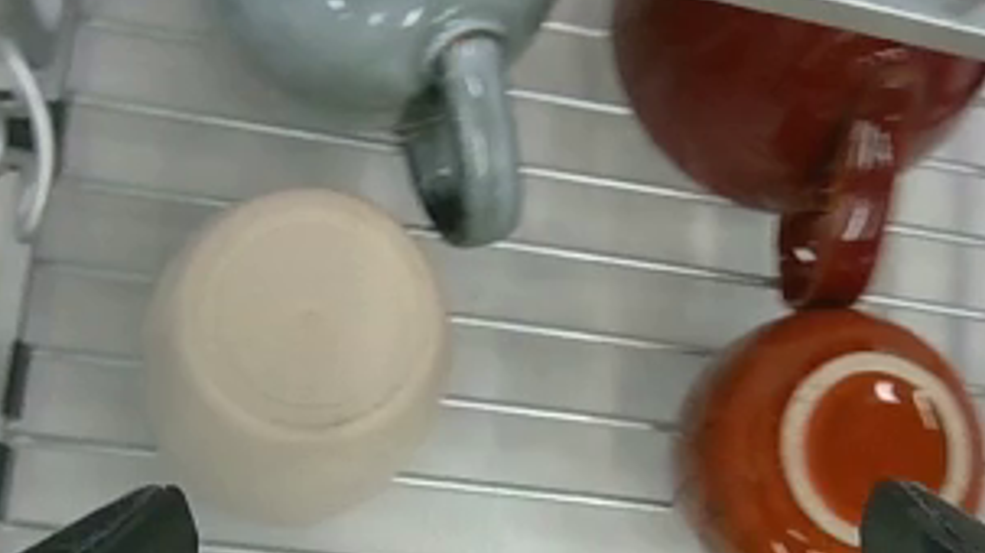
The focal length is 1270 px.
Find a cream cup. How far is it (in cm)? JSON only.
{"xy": [297, 352], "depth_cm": 24.5}
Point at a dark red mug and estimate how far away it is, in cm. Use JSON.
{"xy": [759, 92], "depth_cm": 33.3}
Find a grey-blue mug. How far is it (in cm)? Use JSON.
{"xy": [329, 21], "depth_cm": 28.7}
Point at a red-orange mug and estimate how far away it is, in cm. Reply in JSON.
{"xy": [840, 450], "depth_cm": 31.5}
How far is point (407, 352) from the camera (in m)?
0.252
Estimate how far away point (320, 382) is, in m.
0.246
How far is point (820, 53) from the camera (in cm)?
31.9
